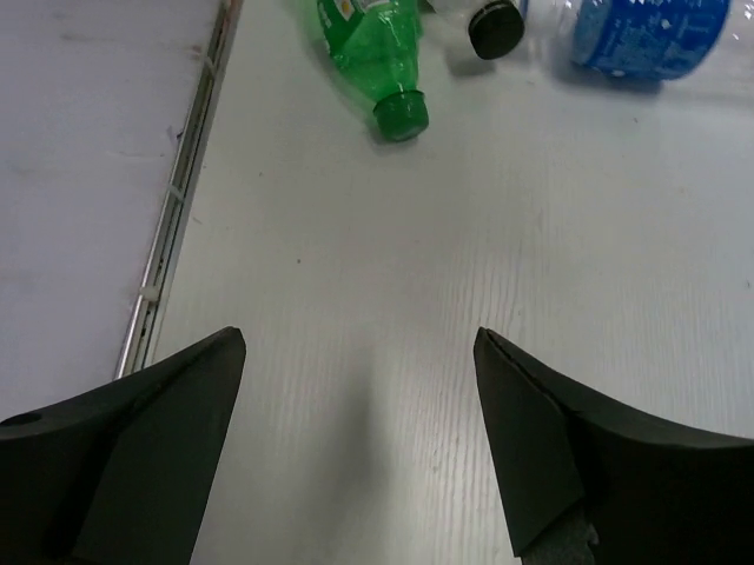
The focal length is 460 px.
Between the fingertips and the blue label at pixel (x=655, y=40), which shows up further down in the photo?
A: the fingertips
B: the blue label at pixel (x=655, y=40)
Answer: A
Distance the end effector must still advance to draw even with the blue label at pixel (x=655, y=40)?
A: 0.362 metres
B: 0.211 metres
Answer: B
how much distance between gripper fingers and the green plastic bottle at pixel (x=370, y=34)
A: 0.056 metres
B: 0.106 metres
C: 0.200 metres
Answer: C
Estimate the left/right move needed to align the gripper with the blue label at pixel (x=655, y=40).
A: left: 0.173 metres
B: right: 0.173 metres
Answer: B
